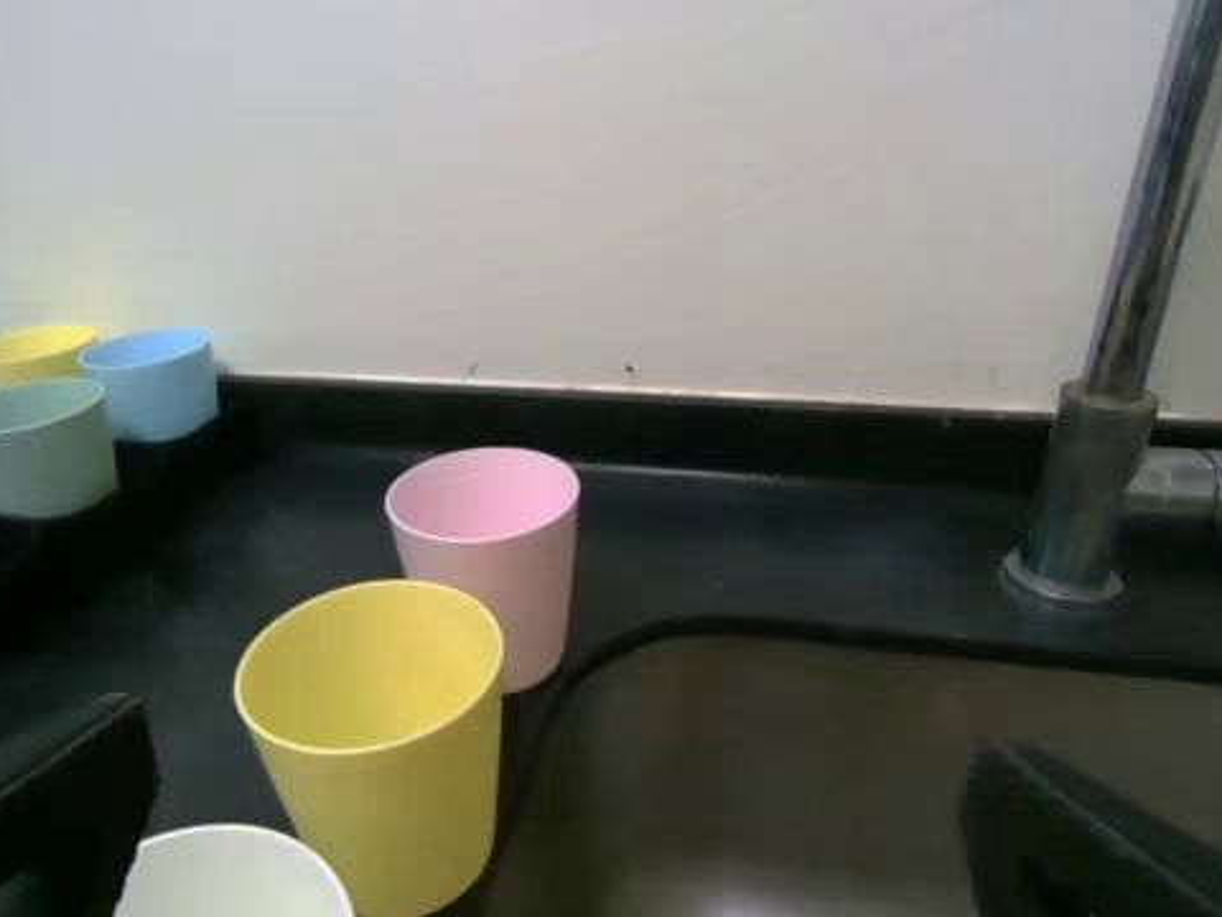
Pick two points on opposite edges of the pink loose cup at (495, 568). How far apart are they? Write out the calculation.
Physical size ≈ 6.5 cm
Endpoints: (401, 561), (571, 574)
Size in pixels = √((571 − 401)² + (574 − 561)²) = 170 px
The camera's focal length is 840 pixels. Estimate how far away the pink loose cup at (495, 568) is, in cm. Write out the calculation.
Distance from the camera = focal length × physical size / size in pixels = 840 × 6.5 / 170 = 32.1 cm
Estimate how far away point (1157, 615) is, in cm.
37.9
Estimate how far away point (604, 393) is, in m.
0.508
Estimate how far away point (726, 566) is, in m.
0.421
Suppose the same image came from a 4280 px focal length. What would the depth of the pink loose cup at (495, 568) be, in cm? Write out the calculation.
Distance from the camera = focal length × physical size / size in pixels = 4280 × 6.5 / 170 = 163.6 cm
